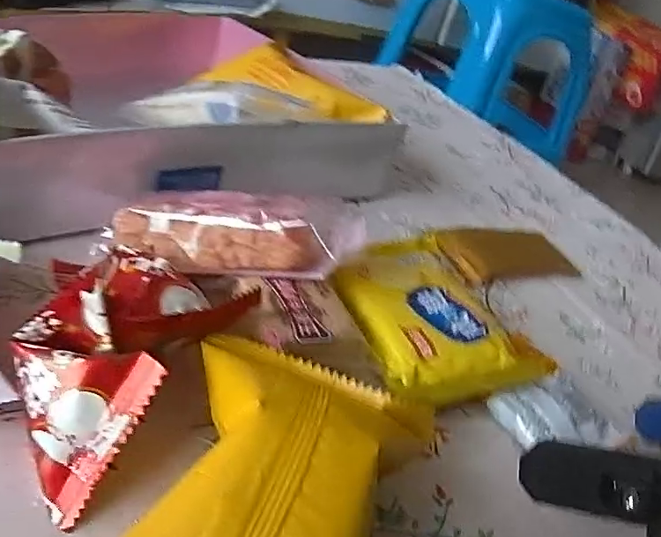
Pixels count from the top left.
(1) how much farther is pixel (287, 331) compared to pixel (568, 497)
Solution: Approximately 42 mm.
